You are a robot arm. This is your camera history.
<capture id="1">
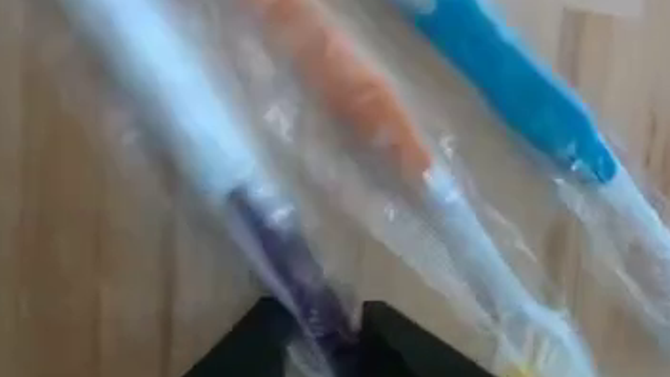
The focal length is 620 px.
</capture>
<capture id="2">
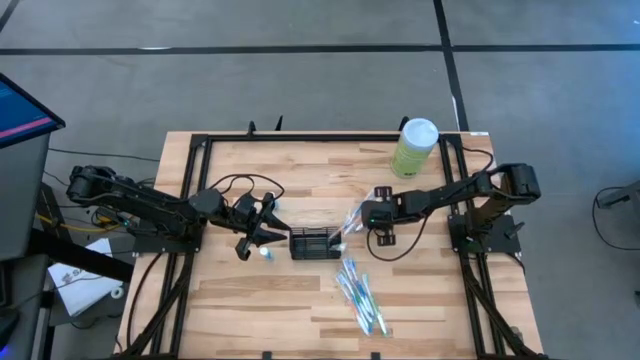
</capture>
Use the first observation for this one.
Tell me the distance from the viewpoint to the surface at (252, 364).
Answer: 7.6 cm
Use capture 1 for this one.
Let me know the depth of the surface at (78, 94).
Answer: 8.6 cm
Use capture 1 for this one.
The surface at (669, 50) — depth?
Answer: 12.9 cm
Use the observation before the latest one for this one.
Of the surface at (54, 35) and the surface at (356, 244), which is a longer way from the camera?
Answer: the surface at (356, 244)
